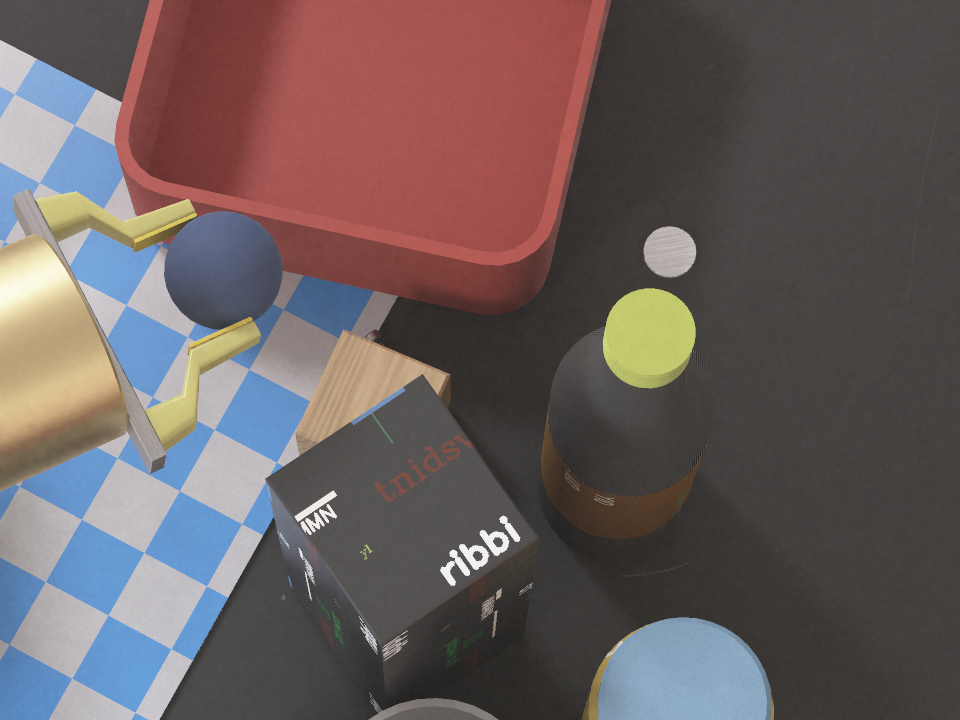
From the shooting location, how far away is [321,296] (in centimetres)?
126.1

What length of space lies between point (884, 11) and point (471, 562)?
38.0 cm

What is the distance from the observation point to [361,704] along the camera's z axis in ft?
4.00

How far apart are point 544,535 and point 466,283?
0.351ft

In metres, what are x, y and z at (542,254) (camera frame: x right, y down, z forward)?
(0.025, -0.042, 1.212)

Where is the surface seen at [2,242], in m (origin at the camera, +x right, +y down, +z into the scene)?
(-0.196, -0.048, 1.266)

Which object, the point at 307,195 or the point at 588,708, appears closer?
the point at 588,708

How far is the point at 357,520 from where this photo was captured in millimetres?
1043

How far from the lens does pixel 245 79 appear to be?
128.3cm

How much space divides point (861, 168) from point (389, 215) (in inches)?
7.78

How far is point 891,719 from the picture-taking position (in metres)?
1.22

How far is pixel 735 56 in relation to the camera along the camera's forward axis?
1294mm

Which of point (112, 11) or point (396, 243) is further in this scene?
point (112, 11)

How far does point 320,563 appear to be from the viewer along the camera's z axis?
1051mm

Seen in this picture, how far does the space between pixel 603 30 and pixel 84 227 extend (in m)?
0.32

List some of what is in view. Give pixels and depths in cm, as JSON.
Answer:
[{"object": "coin", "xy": [669, 252], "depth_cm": 126.9}, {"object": "box", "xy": [405, 548], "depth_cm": 104.1}]

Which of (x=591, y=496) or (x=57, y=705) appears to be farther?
(x=57, y=705)

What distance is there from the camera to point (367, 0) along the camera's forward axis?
50.89 inches
